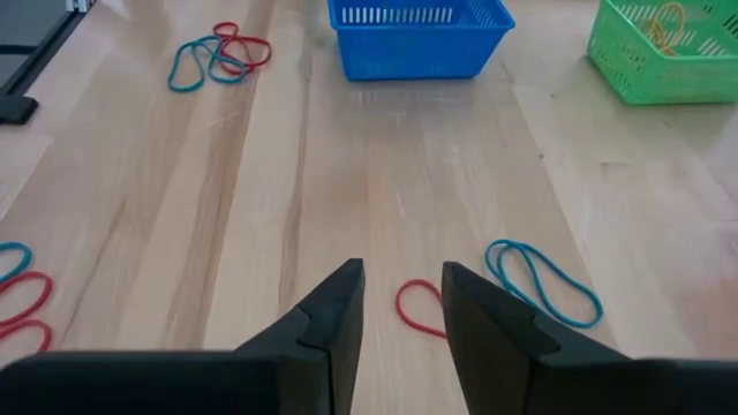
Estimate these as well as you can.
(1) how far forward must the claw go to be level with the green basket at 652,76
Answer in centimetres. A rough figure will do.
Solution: approx. 24 centimetres
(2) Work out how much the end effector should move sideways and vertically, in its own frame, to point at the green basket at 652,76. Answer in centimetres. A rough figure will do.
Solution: 23 centimetres to the right, 5 centimetres up
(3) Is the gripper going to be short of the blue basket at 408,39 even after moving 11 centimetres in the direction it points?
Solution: yes
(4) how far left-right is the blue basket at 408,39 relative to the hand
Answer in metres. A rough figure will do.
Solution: 0.02 metres to the right
